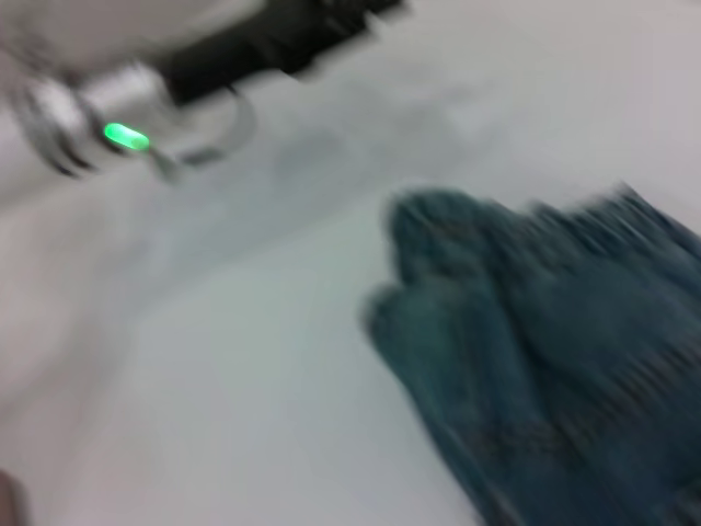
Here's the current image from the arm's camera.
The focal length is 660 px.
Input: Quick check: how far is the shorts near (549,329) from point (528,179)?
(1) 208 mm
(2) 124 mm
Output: 2
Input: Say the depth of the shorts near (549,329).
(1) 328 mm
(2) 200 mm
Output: 1
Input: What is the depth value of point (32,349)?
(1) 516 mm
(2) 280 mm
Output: 1
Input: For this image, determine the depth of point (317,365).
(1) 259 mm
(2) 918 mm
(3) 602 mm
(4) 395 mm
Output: 4
